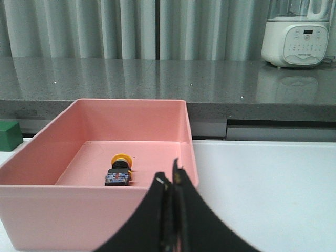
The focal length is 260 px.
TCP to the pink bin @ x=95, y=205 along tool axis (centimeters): 14
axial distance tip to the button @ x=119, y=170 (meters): 0.27
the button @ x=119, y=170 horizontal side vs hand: left
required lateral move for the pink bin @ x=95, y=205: left
